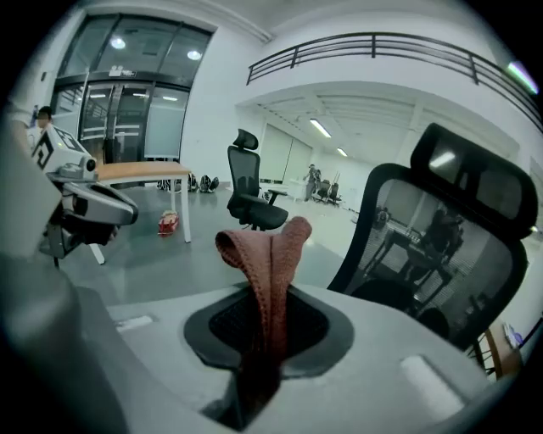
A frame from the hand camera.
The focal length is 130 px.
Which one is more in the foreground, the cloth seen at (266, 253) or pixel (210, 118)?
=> The cloth seen at (266, 253) is closer.
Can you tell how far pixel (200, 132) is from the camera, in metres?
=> Depth: 2.547 metres.
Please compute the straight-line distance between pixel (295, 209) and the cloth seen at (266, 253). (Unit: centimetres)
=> Best guess: 376.8 centimetres.
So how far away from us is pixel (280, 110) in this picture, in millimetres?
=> That's 3055 millimetres.
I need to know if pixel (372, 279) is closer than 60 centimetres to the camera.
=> Yes
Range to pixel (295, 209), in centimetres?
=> Its depth is about 379.1 centimetres.
